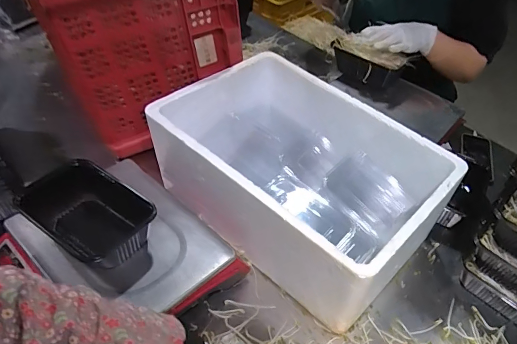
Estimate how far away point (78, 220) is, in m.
0.538
